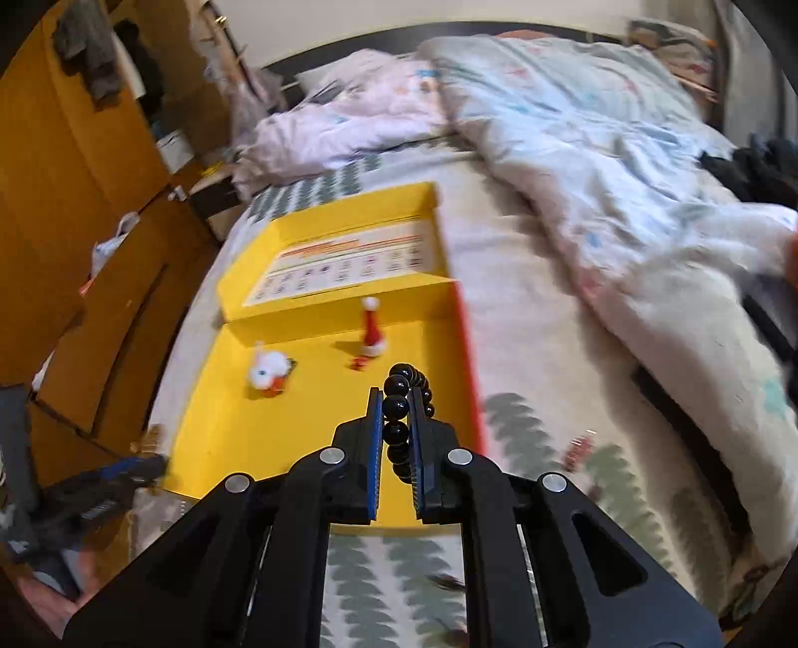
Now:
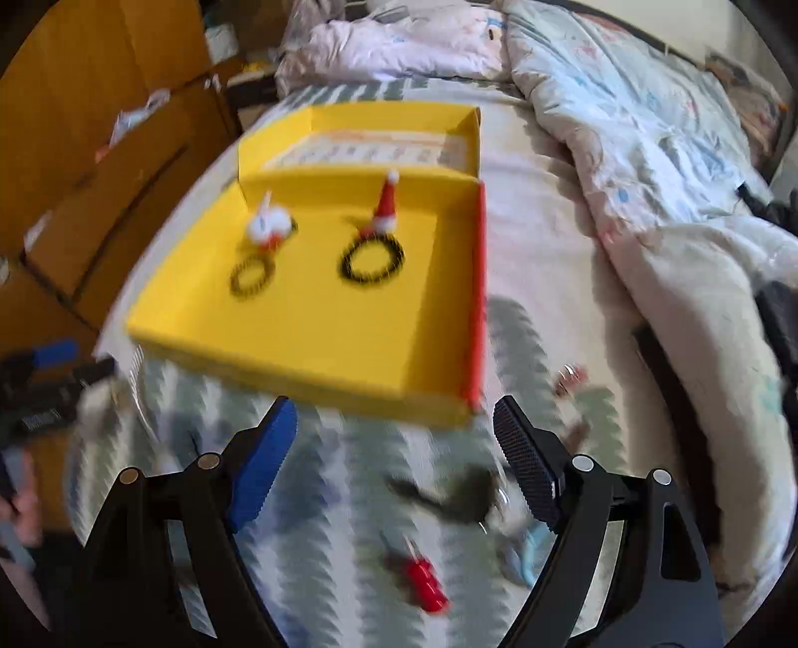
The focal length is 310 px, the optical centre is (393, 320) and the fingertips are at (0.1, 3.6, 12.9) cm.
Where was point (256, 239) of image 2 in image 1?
[259, 384]
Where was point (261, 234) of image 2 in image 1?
[262, 379]
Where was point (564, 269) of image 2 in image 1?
[551, 339]
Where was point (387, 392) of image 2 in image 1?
[415, 527]
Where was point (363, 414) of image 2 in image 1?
[403, 538]
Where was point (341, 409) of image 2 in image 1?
[382, 537]
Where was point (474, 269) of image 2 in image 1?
[466, 378]
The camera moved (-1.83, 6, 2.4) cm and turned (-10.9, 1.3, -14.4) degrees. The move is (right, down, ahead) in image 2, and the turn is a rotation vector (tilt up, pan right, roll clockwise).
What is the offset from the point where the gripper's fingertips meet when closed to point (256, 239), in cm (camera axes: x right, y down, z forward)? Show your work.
Same point in image 1: (259, 384)
Lens distortion: too large to triangulate
Depth by eye: about 30.5 cm
Right of the camera: about -14.9 cm
Down from the camera: about -8.9 cm
Offset = (right, down, depth) - fingertips = (-14.9, -8.9, 30.5) - (0.1, 3.6, 12.9) = (-15.0, -12.5, 17.6) cm
Would the fingertips close on that exact spot? no
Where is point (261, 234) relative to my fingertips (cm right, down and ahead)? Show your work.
Same point in image 1: (262, 379)
Lens distortion: too large to triangulate
Depth by eye: about 30.3 cm
Right of the camera: about -14.3 cm
Down from the camera: about -9.3 cm
Offset = (right, down, depth) - fingertips = (-14.3, -9.3, 30.3) - (0.1, 3.6, 12.9) = (-14.4, -12.9, 17.4) cm
Would the fingertips close on that exact spot? no
